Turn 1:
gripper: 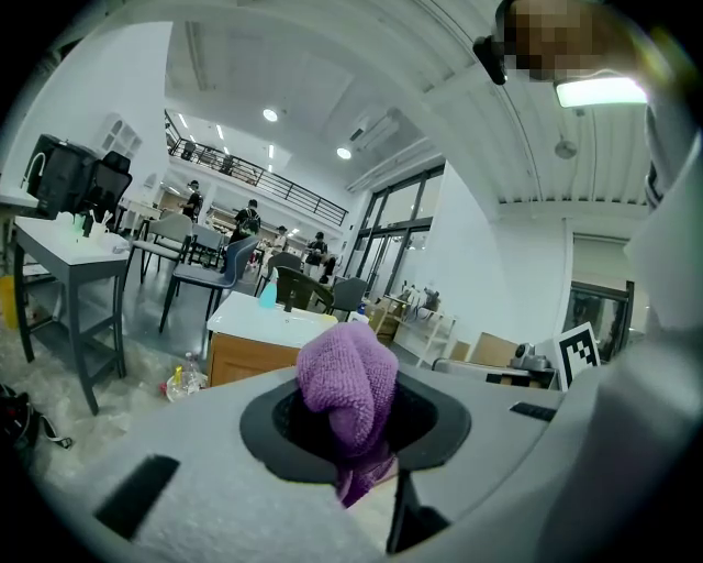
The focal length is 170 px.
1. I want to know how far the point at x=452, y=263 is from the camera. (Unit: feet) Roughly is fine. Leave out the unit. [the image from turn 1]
9
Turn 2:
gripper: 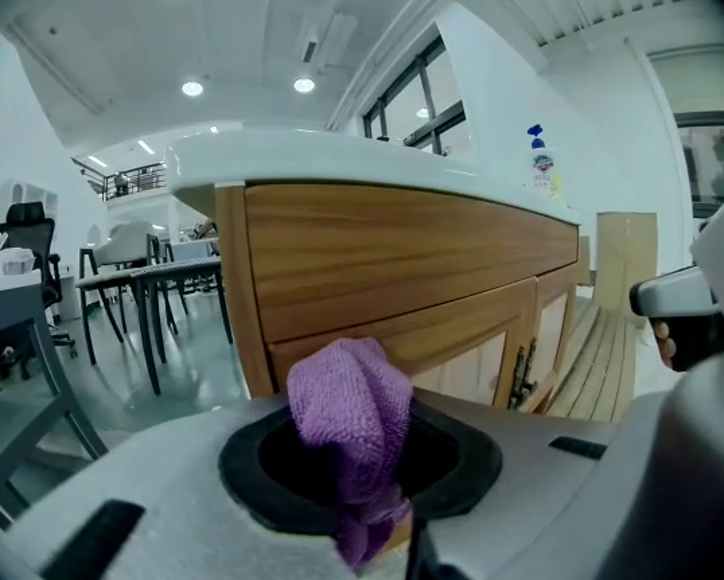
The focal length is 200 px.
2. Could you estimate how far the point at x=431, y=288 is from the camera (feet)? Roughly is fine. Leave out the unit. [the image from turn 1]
9
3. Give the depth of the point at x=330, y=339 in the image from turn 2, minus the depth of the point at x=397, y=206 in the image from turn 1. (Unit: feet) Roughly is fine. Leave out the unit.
-15
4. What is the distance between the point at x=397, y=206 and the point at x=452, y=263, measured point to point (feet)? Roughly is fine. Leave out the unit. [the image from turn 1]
10
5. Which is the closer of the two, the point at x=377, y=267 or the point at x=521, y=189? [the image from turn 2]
point at x=377, y=267
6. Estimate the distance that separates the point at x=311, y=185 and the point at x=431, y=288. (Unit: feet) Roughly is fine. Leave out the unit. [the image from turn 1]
18
